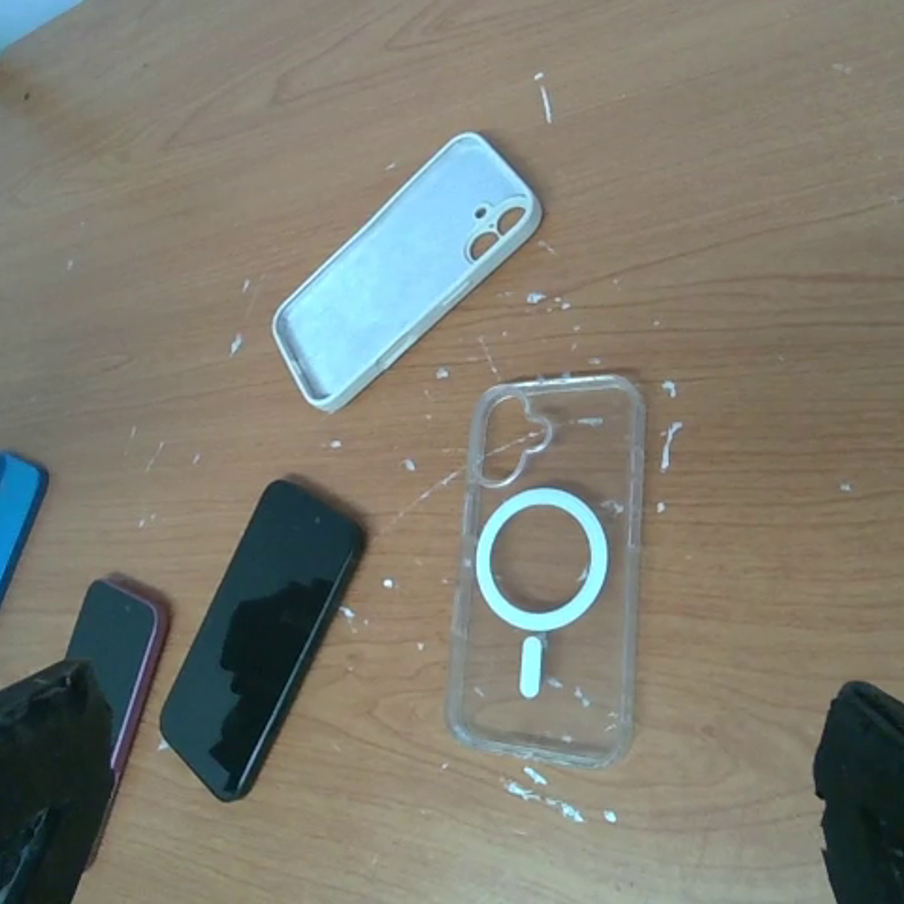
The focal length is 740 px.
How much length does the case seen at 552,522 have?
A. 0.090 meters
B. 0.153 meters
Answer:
B. 0.153 meters
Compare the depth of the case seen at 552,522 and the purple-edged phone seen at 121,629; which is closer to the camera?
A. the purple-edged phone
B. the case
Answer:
B. the case
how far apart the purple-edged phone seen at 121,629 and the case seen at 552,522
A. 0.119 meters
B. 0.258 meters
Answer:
B. 0.258 meters
